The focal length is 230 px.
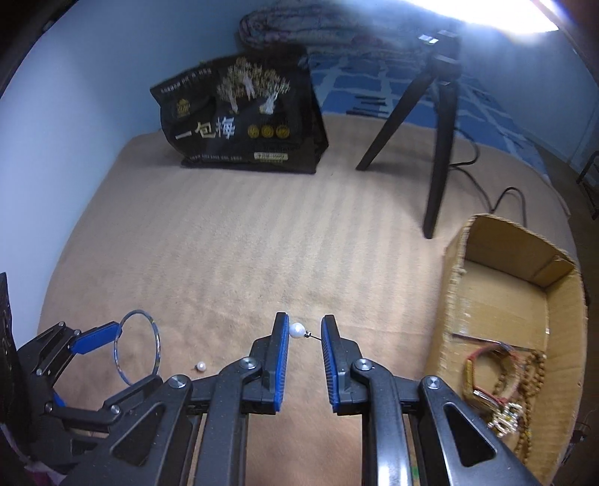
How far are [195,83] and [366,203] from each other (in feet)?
0.872

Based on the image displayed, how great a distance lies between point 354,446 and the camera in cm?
13.5

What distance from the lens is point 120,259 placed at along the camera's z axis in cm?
25.8

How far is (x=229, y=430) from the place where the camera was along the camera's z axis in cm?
4.7

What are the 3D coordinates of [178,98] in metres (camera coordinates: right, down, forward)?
(-0.172, -0.225, 0.227)

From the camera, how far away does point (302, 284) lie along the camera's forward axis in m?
0.208

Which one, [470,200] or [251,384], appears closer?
[251,384]

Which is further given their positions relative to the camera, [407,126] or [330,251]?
[407,126]

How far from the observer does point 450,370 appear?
14.6 cm

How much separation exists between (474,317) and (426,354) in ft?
0.186

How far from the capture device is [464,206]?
0.224 m

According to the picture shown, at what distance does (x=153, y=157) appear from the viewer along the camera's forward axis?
0.368m

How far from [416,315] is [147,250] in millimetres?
320

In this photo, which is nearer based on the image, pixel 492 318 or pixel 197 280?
pixel 492 318

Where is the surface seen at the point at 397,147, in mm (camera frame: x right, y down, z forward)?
(137, -161, 282)

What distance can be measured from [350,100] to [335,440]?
551 millimetres

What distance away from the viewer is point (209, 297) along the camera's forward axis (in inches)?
8.43
